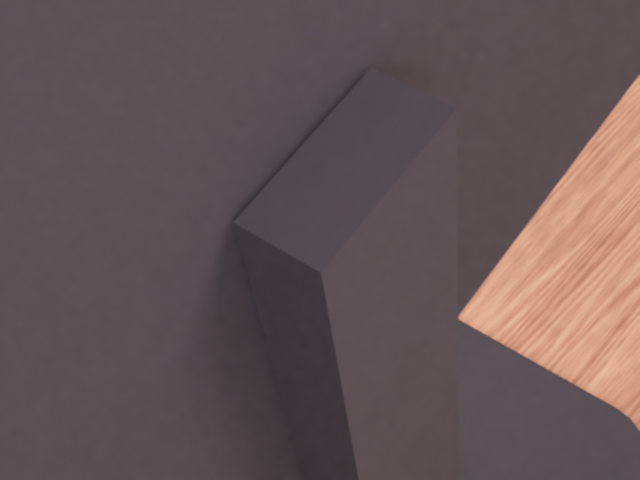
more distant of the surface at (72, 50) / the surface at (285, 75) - The surface at (285, 75)
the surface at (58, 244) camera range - 22.6 cm
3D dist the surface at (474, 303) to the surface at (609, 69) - 14.6 cm
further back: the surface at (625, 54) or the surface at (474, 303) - The surface at (474, 303)
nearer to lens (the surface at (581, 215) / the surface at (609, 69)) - The surface at (609, 69)
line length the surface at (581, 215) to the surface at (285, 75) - 36.3 cm
